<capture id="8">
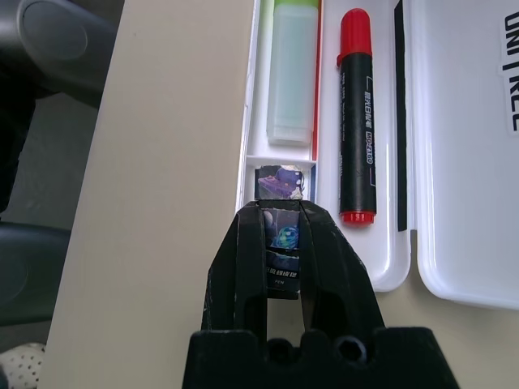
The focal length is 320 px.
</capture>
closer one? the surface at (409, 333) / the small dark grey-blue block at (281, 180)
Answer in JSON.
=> {"answer": "surface at (409, 333)"}
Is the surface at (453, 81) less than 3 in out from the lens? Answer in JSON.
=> {"answer": false}
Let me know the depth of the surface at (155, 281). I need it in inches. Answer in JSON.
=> {"answer_in": 6.3}
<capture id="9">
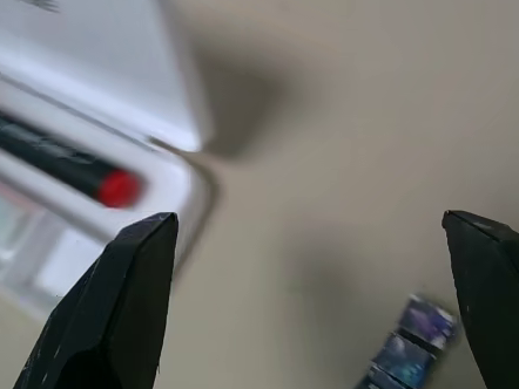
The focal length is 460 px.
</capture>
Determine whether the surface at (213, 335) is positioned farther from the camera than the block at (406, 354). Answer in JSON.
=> {"answer": true}
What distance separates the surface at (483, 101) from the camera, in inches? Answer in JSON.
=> {"answer_in": 7.2}
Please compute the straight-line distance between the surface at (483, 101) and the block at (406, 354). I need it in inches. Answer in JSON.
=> {"answer_in": 4.1}
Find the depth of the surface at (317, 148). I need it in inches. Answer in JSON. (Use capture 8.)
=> {"answer_in": 6.7}
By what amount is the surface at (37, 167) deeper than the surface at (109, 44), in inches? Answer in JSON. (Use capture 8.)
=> {"answer_in": 20.3}
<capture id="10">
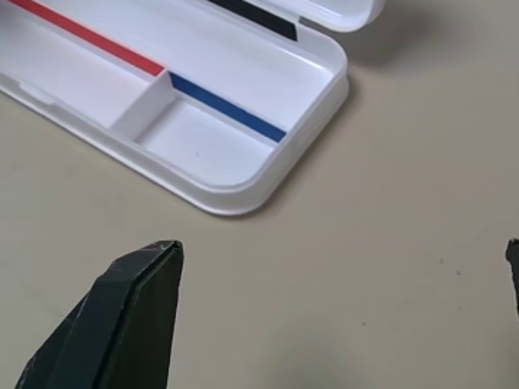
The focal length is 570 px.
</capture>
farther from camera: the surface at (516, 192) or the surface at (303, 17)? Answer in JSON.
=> {"answer": "surface at (303, 17)"}
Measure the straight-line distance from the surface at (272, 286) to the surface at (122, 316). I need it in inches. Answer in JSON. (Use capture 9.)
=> {"answer_in": 4.2}
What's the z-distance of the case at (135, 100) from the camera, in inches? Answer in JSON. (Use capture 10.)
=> {"answer_in": 8.9}
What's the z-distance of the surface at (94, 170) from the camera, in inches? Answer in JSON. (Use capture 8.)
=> {"answer_in": 6.7}
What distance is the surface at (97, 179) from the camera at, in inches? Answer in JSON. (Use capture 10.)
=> {"answer_in": 8.6}
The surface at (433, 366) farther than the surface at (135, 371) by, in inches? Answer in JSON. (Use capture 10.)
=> {"answer_in": 3.2}
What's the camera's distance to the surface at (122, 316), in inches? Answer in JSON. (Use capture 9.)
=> {"answer_in": 3.3}
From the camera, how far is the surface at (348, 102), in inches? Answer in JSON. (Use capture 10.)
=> {"answer_in": 9.1}
